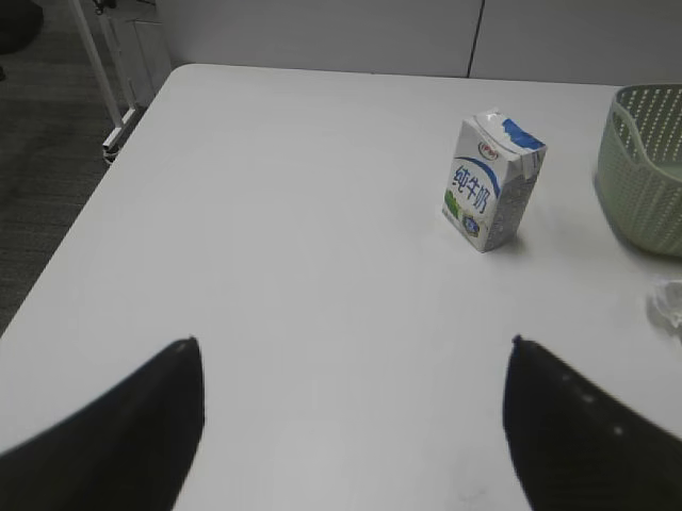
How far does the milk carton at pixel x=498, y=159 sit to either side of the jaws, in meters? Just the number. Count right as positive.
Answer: 0.120
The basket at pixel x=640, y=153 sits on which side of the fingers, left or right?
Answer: right
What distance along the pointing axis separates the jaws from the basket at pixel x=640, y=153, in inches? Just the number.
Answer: 13.1
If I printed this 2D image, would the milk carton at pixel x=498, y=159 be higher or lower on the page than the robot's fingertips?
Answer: higher
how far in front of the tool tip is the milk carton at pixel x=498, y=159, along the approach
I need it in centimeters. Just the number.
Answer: 31.7
